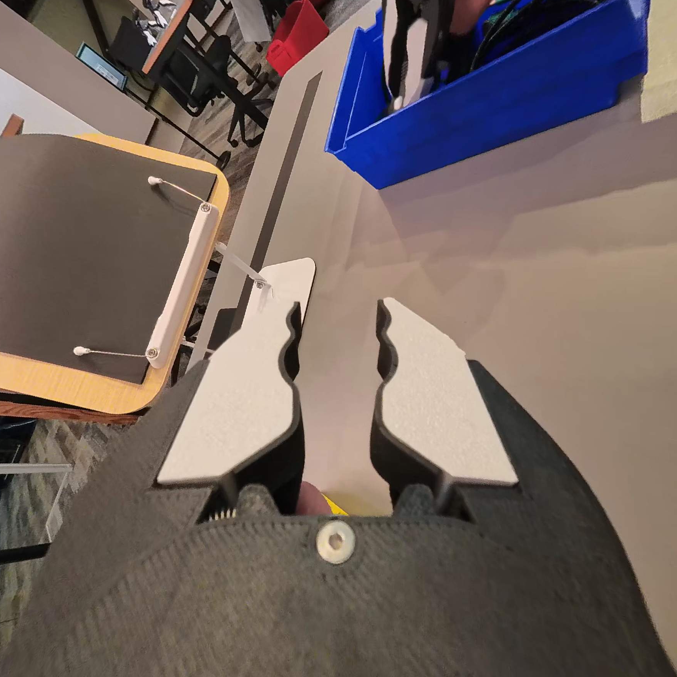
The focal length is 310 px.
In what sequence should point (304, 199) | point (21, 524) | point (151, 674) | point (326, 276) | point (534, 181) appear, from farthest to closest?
point (21, 524), point (304, 199), point (326, 276), point (534, 181), point (151, 674)

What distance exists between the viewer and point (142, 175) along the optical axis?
402mm

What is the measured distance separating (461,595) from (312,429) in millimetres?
372

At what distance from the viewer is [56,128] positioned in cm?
343.6

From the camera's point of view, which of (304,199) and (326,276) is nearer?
(326,276)

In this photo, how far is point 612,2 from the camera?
0.200 metres

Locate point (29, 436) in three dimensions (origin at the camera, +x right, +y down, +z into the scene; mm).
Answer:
(-4913, 1533, 5010)

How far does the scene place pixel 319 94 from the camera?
657mm

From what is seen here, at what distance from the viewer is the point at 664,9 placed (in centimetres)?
27.0

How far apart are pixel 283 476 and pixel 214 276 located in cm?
254.8

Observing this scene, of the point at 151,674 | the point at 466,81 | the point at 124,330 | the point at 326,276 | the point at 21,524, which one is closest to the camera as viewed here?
the point at 151,674

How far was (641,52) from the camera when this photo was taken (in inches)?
8.97

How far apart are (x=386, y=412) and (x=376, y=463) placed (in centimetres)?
1.3

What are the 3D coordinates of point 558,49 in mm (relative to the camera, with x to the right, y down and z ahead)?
(173, -227, 233)

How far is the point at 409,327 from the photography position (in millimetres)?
107

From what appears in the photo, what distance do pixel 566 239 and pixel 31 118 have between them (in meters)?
5.195

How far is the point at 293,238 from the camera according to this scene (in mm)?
561

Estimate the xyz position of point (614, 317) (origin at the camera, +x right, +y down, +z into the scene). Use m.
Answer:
(0.214, -0.018, 0.238)

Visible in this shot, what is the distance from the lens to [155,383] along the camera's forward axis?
1.205 ft

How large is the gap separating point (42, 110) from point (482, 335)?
17.225ft

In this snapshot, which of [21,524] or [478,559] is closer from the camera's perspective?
[478,559]

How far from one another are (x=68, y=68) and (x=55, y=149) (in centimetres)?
609.6
